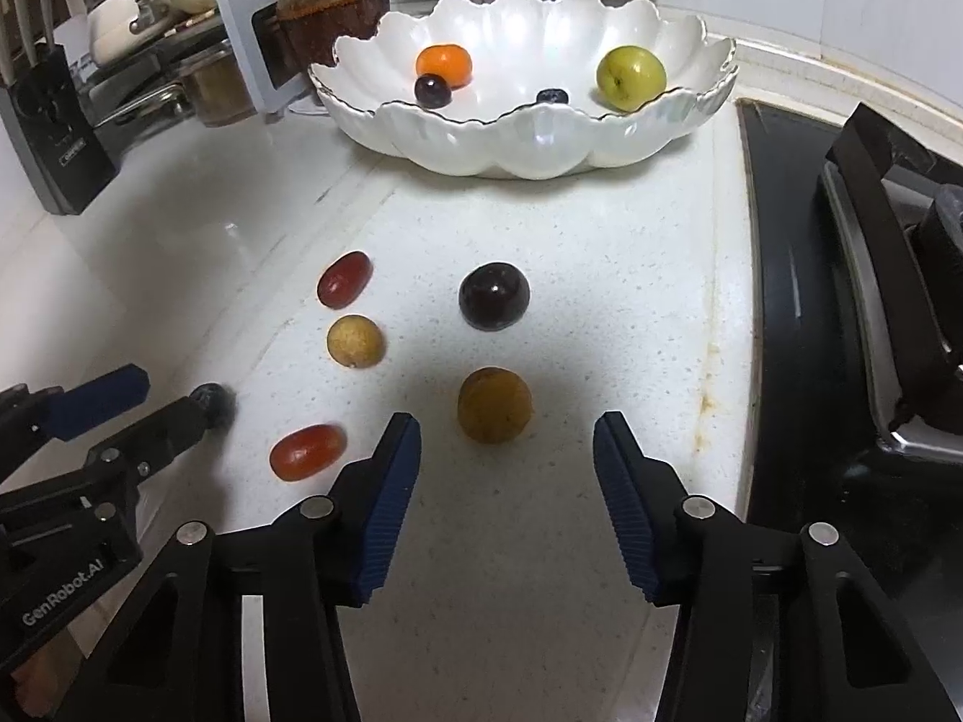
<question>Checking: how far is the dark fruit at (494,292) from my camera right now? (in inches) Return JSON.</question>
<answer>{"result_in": 6.8}</answer>
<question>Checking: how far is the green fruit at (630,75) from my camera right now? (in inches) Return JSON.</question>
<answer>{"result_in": 10.1}</answer>
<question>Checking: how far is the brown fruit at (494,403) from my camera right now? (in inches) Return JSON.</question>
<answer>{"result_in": 5.5}</answer>
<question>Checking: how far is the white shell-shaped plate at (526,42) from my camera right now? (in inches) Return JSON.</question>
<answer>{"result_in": 14.0}</answer>
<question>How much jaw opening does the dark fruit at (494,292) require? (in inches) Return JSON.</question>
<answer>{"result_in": 1.2}</answer>
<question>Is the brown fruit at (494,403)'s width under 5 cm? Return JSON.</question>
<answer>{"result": true}</answer>
